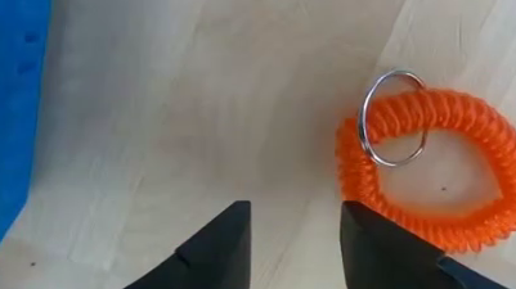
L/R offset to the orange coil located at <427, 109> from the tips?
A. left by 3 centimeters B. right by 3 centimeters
B.
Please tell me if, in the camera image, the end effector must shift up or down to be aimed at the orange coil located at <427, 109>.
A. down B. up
B.
